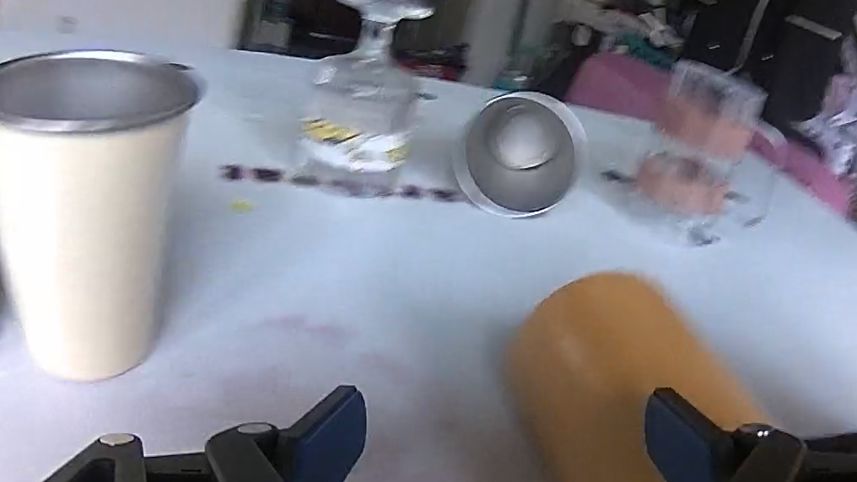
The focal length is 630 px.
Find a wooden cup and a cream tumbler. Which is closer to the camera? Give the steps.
Wooden cup: pixel (617, 380), depth ~ 19.0 cm
Cream tumbler: pixel (82, 211), depth ~ 15.5 cm
Comparison: 15.5 < 19.0
Closer: cream tumbler
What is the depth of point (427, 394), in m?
0.247
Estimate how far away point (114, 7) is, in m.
2.036
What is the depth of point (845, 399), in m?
0.331
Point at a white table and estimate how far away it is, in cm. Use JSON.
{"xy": [356, 279], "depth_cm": 30.7}
